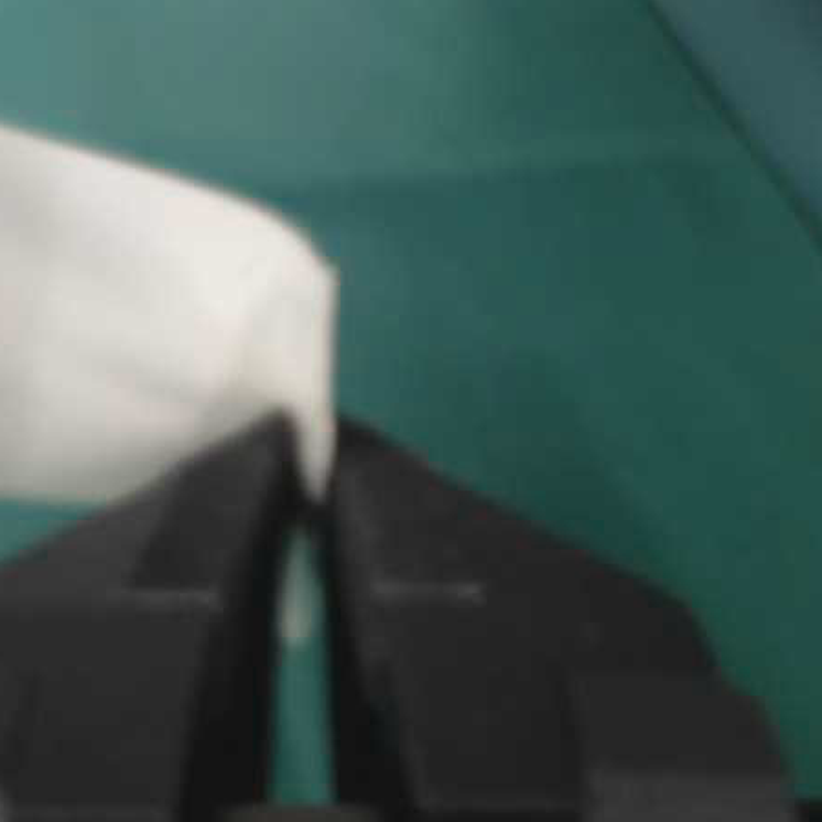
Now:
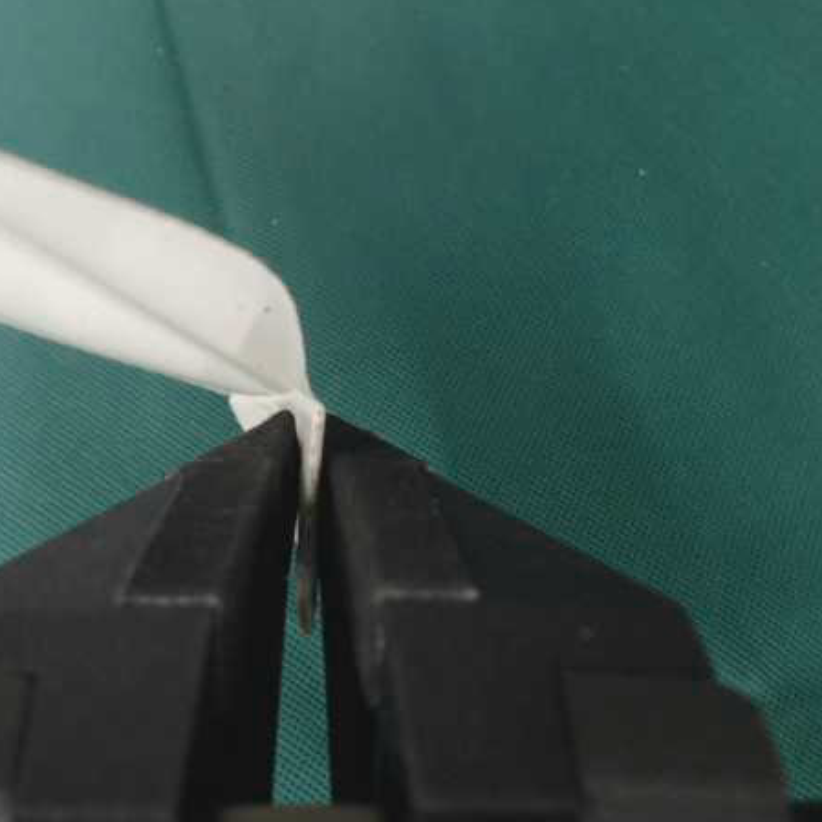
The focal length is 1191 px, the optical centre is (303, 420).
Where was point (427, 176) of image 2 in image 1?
hidden
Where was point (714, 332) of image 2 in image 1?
hidden
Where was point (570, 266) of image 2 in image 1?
hidden
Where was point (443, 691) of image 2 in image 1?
on the gripper
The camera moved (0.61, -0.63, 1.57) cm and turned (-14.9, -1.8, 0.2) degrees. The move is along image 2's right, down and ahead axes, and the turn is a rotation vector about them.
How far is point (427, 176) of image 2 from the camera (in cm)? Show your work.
Same point in image 1: hidden, so can't triangulate
Depth ≈ 28.1 cm
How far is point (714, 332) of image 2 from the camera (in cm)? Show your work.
Same point in image 1: hidden, so can't triangulate
Depth ≈ 26.6 cm
